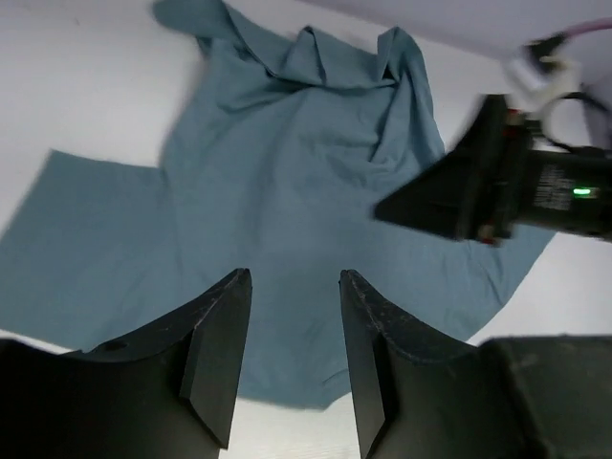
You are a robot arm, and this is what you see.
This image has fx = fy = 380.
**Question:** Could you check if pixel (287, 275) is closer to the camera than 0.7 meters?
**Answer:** Yes.

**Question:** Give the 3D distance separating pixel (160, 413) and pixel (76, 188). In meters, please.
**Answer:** Straight line: 0.421 meters.

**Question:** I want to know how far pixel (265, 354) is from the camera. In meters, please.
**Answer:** It's about 0.431 meters away.

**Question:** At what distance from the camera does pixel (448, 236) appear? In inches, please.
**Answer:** Around 10.3 inches.

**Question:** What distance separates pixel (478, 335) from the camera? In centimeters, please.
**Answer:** Somewhere near 54.0 centimeters.

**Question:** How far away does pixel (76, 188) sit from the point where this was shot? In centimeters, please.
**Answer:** It's 40.6 centimeters away.

